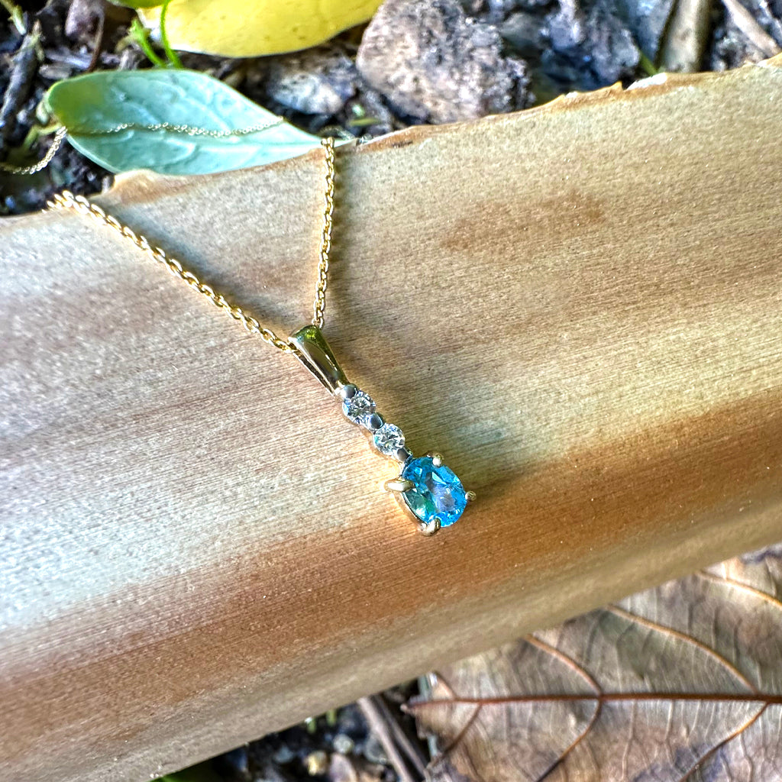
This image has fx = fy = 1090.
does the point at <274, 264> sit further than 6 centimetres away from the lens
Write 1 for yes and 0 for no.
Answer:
1
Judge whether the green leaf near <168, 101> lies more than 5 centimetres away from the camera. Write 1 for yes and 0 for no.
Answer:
1
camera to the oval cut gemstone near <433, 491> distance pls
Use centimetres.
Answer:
8.8 centimetres
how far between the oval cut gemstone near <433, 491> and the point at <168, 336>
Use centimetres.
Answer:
2.6 centimetres
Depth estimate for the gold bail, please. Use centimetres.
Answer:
9.2 centimetres
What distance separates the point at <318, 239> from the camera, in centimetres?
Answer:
9.6 centimetres
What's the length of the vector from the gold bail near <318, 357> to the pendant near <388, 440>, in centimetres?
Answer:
0.9 centimetres
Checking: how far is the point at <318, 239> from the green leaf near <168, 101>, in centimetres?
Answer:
2.0 centimetres
